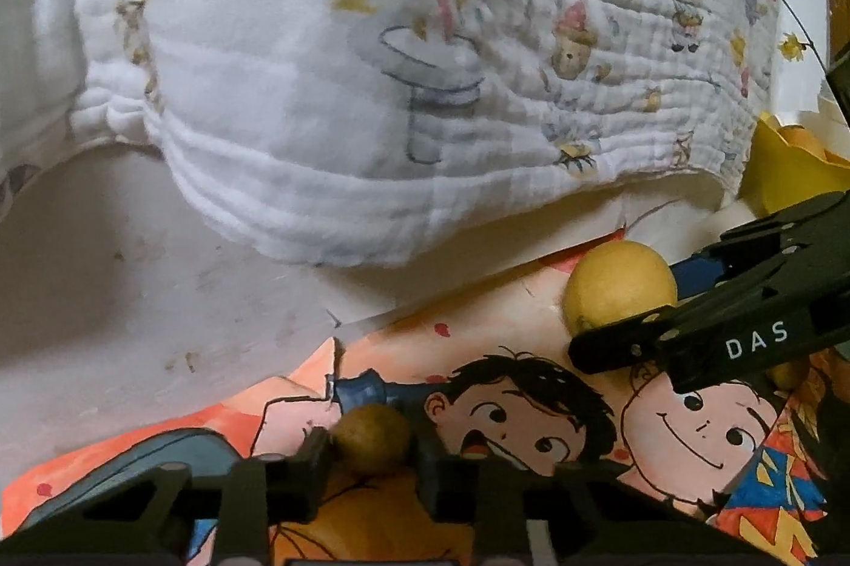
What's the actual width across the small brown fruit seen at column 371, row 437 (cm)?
~2.7 cm.

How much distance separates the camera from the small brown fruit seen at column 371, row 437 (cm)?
~14.8 cm.

